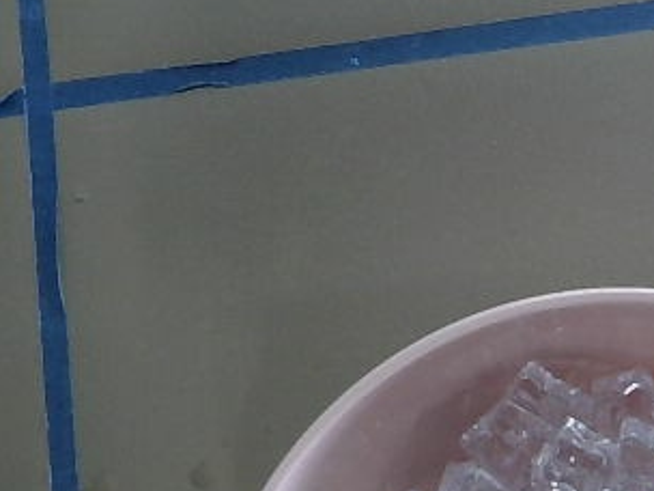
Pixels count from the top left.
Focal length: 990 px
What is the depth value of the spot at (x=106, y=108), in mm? It's roughly 365 mm from the lens.
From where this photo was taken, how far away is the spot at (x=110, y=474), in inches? The depth is 14.0 in.
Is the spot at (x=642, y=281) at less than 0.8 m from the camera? yes
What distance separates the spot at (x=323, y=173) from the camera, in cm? I'd estimate 34.9 cm.
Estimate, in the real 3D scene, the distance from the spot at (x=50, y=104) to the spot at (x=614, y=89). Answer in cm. They're about 19.9 cm apart.
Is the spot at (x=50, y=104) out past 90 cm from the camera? no
